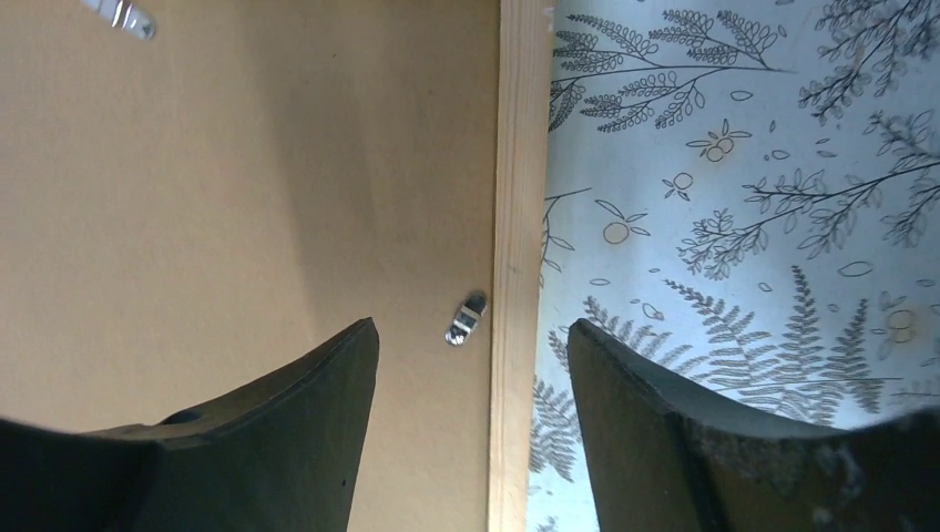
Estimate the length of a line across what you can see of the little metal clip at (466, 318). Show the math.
Actual span ≈ 2.3 cm
Edge pixels: (453, 345), (480, 292)
Apparent span = sqrt((480 - 453)^2 + (345 - 292)^2) = 59 px
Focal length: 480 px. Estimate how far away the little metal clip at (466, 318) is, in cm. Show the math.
Depth = focal length * actual span / apparent span = 480 * 2.3 / 59 = 18.7 cm
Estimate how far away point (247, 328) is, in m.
0.189
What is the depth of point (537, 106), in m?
0.152
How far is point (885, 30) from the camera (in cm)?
14.0
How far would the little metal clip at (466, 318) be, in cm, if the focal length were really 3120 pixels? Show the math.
Depth = focal length * actual span / apparent span = 3120 * 2.3 / 59 = 121.6 cm
